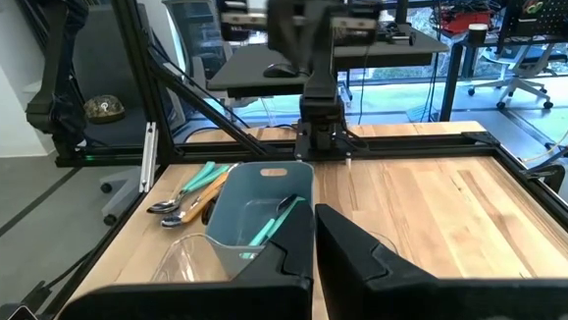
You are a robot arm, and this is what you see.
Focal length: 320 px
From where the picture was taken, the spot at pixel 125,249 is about 516 mm away.
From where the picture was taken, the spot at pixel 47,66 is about 672 mm away.
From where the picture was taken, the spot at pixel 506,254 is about 444 mm away.
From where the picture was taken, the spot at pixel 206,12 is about 2019 mm away.
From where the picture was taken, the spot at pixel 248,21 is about 359 mm away.
